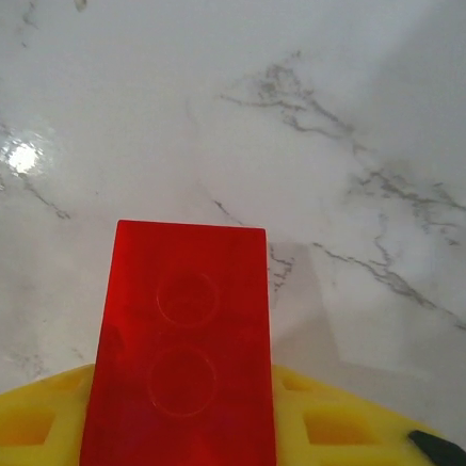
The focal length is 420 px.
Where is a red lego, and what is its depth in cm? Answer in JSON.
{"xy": [181, 400], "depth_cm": 7.0}
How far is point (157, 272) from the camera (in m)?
0.082
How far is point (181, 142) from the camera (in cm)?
11.4
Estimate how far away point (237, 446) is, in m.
0.066
